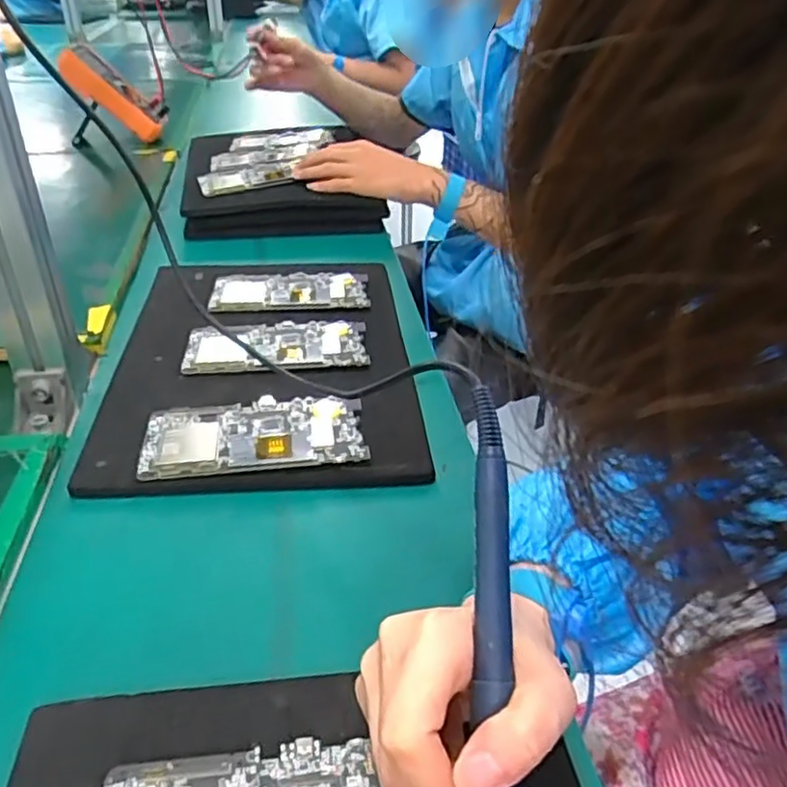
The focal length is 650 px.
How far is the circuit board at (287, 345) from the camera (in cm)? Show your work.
Edges: (183, 352), (364, 343)
True size ≈ 15.9 cm
Apparent size = √((364 − 183)² + (352 − 343)²) = 181 px
Distance = focal length × true size / apparent size = 650 × 15.9 / 181 = 57.1 cm
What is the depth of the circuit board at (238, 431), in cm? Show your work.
Edges: (141, 445), (360, 424)
True size ≈ 15.8 cm
Apparent size = √((360 − 141)² + (445 − 424)²) = 220 px
Distance = focal length × true size / apparent size = 650 × 15.8 / 220 = 46.7 cm
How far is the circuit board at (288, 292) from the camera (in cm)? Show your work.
Edges: (211, 294), (366, 289)
True size ≈ 15.7 cm
Apparent size = √((366 − 211)² + (294 − 289)²) = 155 px
Distance = focal length × true size / apparent size = 650 × 15.7 / 155 = 65.8 cm
